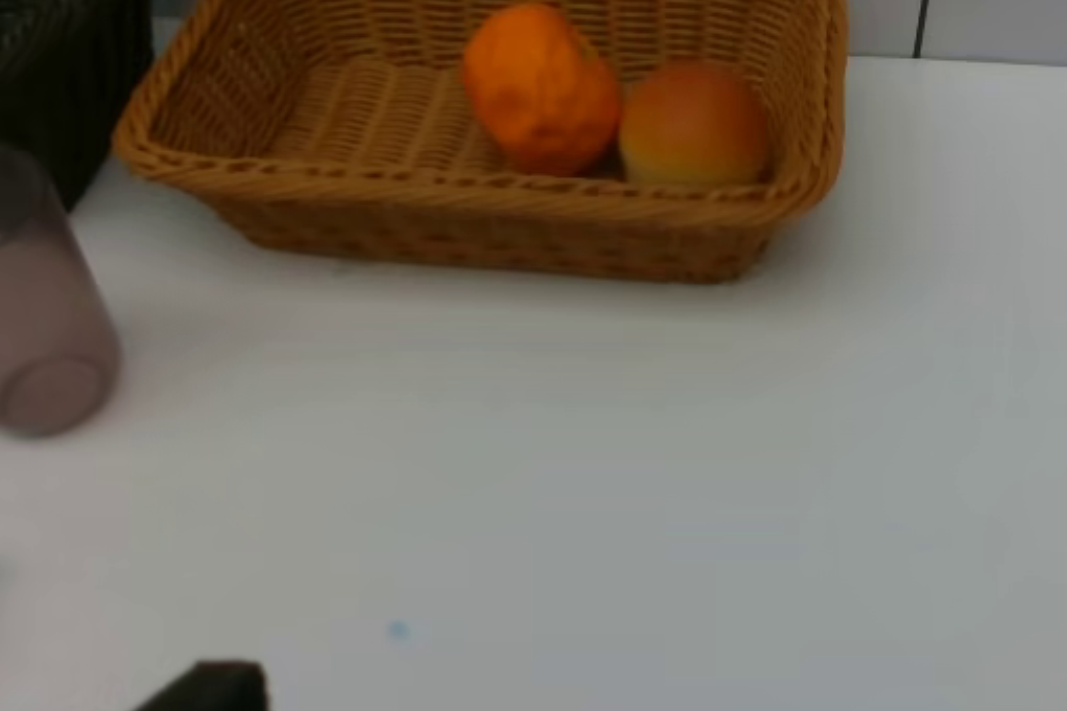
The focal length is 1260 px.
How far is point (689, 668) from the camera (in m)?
0.42
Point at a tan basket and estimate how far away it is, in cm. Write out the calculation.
Pixel: (498, 231)
Edge pixels: (137, 88), (843, 124)
Size in the image = sqrt((843 - 137)**2 + (124 - 88)**2) = 707 px
Real size ~ 29.6 cm
Depth = focal length * real size / size in the image = 1260 * 29.6 / 707 = 52.8 cm
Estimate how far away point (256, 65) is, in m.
0.60
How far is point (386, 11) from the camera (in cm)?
62.9
